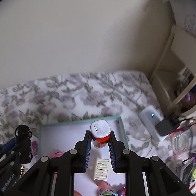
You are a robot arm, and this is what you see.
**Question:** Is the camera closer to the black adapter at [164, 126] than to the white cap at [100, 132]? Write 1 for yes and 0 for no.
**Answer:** 0

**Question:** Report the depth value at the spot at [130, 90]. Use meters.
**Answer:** 0.342 m.

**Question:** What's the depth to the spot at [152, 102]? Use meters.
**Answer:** 0.320 m.

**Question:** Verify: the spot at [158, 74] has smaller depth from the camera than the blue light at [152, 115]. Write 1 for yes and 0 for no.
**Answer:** 0

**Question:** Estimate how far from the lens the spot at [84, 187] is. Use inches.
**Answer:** 6.3 in.

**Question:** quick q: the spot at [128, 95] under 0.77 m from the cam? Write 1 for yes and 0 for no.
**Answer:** 1

